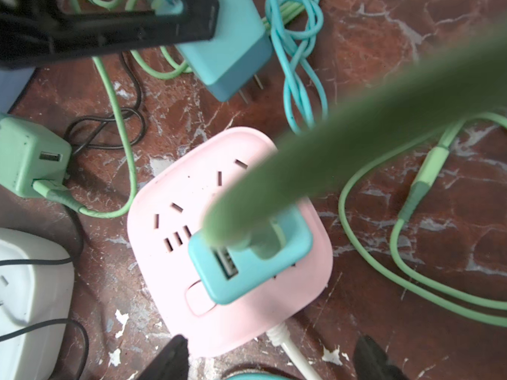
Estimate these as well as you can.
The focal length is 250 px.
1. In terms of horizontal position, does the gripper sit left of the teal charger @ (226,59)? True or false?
false
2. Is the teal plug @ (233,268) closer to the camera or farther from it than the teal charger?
closer
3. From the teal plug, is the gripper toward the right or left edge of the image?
right
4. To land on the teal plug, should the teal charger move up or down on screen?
down
